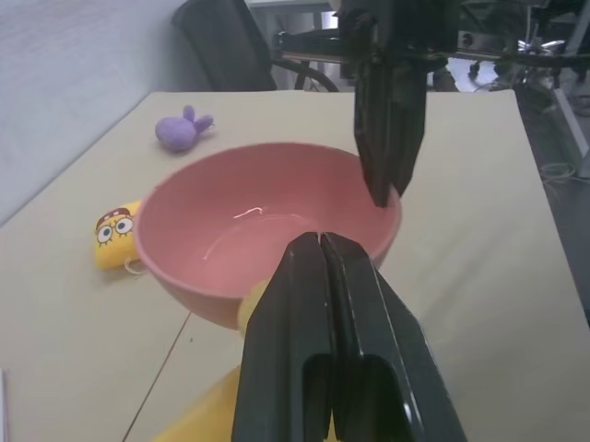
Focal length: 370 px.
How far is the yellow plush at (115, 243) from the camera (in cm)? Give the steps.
Physical span ≈ 6.7 cm
Edges: (115, 266), (117, 208)
Apparent span = √((117 - 115)² + (266 - 208)²) = 58 px
Depth = focal length · physical span / apparent span = 370 · 6.7 / 58 = 42.7 cm
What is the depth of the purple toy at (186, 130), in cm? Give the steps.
Physical span ≈ 5.4 cm
Edges: (173, 117), (196, 140)
Apparent span = √((196 - 173)² + (140 - 117)²) = 33 px
Depth = focal length · physical span / apparent span = 370 · 5.4 / 33 = 60.5 cm
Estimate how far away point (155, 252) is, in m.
0.19
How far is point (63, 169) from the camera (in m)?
0.67
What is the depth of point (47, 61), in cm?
62.6
